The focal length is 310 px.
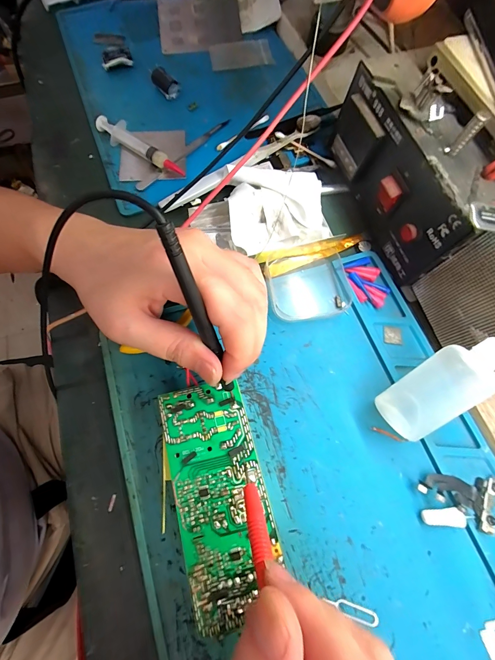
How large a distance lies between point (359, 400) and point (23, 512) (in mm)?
371

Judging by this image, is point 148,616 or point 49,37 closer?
point 148,616

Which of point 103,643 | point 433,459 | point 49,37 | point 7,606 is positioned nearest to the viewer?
point 103,643

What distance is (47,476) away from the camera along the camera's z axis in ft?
1.188

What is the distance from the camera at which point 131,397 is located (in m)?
0.225

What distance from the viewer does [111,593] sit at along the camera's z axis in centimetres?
18.6

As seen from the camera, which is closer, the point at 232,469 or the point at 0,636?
the point at 232,469

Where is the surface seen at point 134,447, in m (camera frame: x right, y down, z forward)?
(-0.085, 0.085, 0.213)

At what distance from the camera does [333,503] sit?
221 mm

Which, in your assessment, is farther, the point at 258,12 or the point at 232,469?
the point at 258,12

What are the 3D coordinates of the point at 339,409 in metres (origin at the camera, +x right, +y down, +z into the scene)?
(0.064, 0.060, 0.242)

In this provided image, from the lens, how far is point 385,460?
0.234 metres

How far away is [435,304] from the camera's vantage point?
0.848 feet

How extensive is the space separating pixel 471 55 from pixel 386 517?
1.019ft

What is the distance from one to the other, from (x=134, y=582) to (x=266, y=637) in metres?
0.133

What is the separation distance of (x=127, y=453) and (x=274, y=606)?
0.143m

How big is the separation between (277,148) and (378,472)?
300 mm

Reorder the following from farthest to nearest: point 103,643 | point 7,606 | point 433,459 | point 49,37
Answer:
point 49,37 → point 7,606 → point 433,459 → point 103,643

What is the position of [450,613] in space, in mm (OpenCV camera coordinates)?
(120, 173, 210)

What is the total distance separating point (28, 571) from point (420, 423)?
1.354 ft

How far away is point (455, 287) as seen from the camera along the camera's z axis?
24.0cm

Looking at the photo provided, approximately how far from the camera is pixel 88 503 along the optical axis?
20.0cm

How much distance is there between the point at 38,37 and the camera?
0.353 m
